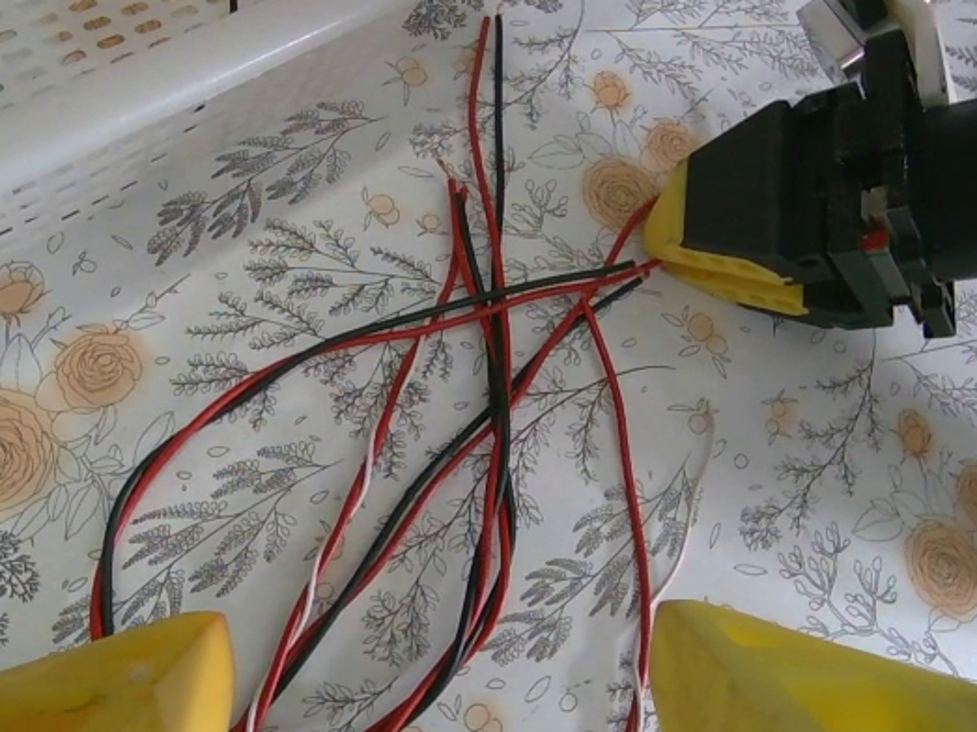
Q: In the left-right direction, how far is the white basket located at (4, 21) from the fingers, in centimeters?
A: 15.9cm to the left.
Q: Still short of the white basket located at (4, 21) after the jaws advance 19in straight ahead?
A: No.
